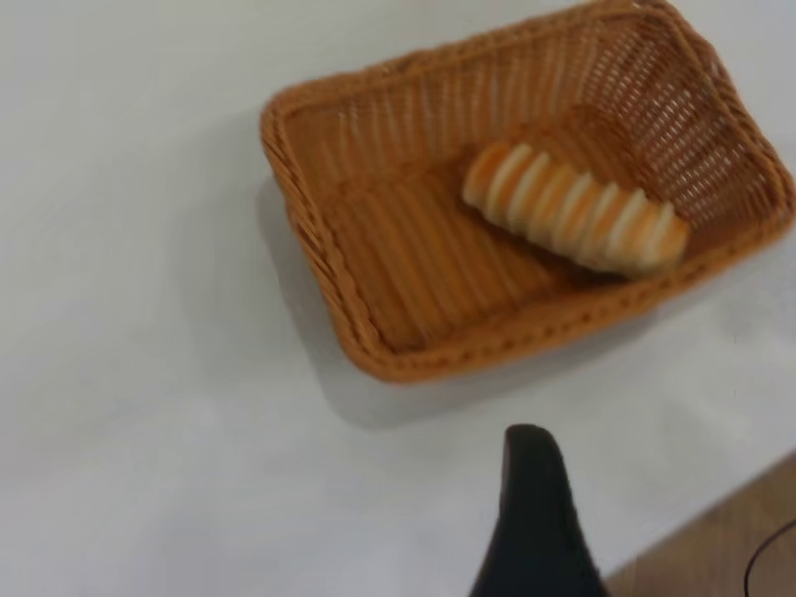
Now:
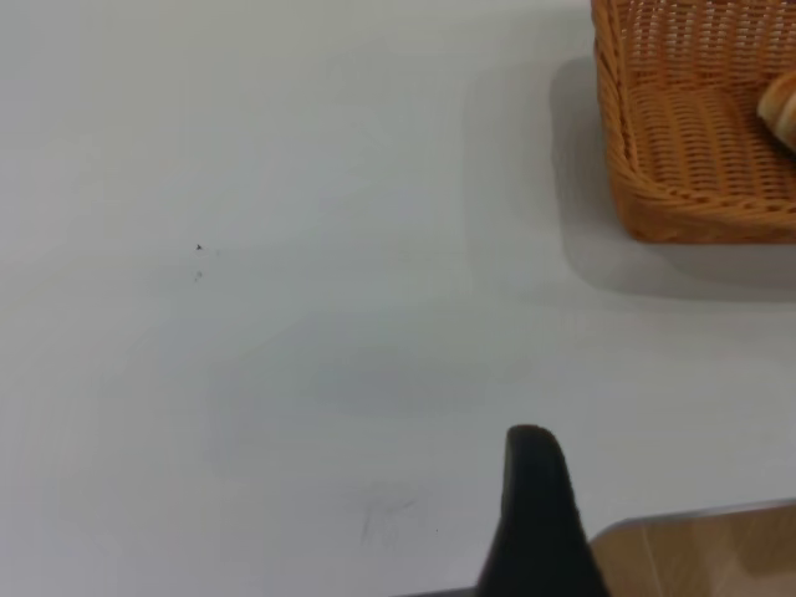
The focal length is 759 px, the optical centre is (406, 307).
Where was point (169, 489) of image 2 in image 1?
out of view
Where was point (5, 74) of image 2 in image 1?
out of view
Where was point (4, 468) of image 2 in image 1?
out of view
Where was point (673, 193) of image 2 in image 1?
[413, 365]
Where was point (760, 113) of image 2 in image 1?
[468, 201]
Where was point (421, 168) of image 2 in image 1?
[144, 358]
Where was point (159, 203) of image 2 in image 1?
out of view
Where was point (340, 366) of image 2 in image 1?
out of view
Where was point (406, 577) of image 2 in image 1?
out of view
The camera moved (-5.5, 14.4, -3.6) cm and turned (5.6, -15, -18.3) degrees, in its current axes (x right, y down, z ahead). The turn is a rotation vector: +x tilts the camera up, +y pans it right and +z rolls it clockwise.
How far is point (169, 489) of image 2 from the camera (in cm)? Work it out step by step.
Same point in image 1: out of view, so can't triangulate
Depth ~ 42.4 cm
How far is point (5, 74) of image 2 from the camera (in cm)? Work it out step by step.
Same point in image 1: out of view, so can't triangulate
Depth ~ 56.6 cm
